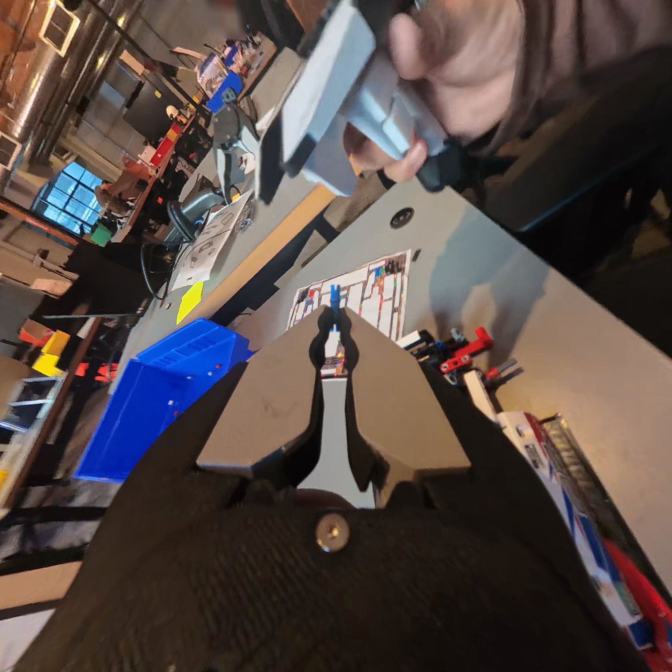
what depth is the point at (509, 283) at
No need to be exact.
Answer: 25 centimetres
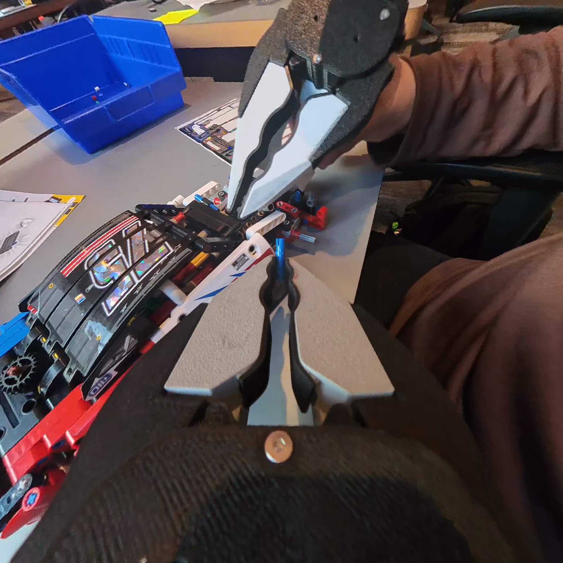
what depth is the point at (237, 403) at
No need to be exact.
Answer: 7 centimetres
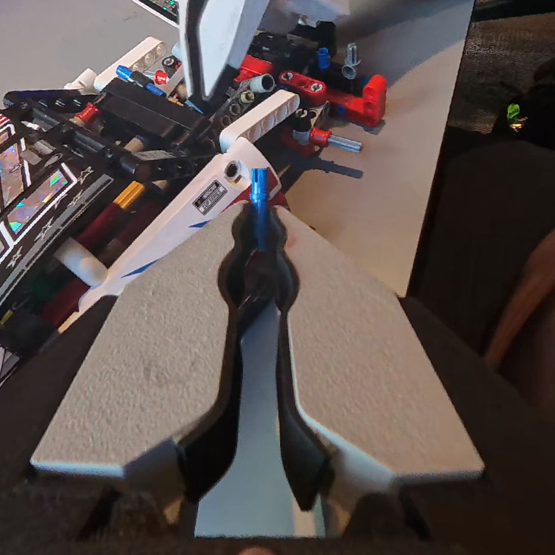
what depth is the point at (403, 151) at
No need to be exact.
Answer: 21 centimetres
